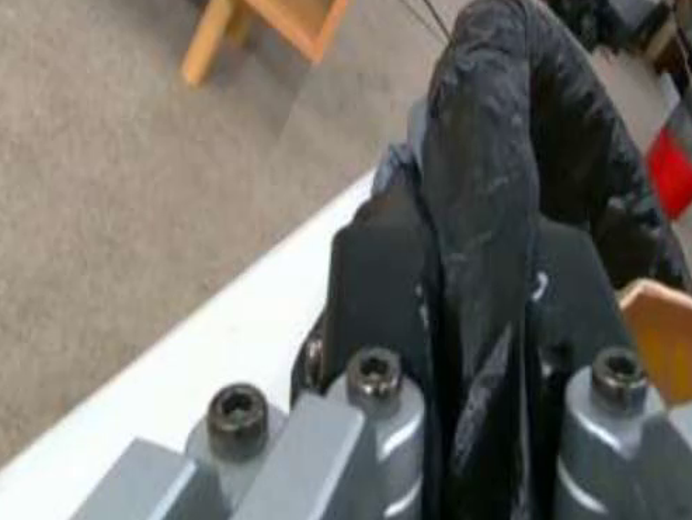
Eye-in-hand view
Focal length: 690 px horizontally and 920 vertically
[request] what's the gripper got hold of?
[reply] something black, shiny and wrinkled
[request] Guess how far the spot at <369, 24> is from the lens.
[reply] 1522 mm
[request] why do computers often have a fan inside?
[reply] it moves air over the hot parts so they don't overheat.
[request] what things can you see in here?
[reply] gripper, bolts, black wrinkled material, white surface, carpet, wooden leg, something red
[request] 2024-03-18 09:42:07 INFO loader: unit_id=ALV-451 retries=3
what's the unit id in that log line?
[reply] ALV-451
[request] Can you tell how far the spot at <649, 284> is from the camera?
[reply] 213 mm
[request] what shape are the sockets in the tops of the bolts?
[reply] hexagonal
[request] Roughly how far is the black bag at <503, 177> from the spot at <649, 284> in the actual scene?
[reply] 132 mm
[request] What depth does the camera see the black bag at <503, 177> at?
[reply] 104 mm
